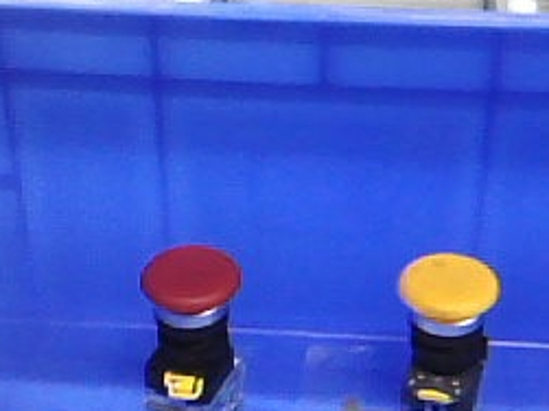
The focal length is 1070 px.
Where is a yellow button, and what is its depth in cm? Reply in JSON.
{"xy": [449, 287], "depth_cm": 40.1}
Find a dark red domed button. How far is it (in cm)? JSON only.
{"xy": [191, 280], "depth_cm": 40.5}
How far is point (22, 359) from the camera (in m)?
0.468
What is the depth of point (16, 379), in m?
0.457
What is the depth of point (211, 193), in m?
0.455
